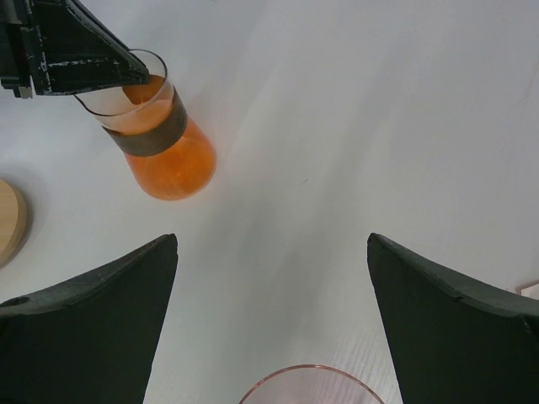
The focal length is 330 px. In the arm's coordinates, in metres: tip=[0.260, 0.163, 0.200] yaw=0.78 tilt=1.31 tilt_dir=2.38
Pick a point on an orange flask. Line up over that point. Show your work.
Orange flask: at (164, 155)
Going straight down, the gripper lands at: (289, 298)
Gap right in the image ~ -0.105 m
Gap up in the image ~ 0.112 m
Image right, in the arm's axes = (cos(yaw), sin(yaw)) = (cos(0.78), sin(0.78)) = (0.711, 0.703)
Image up, in the arm's axes = (-sin(yaw), cos(yaw)) = (-0.703, 0.711)
Move = gap right * image right + gap up * image up = -0.105 * (0.711, 0.703) + 0.112 * (-0.703, 0.711) = (-0.153, 0.006) m
Target = tip + move = (0.260, 0.163) + (-0.153, 0.006) = (0.107, 0.169) m
Length of the move = sqrt((-0.153)**2 + 0.006**2) = 0.153 m
Lined up to begin with (within 0.02 m)? 0.153 >= 0.02, so no
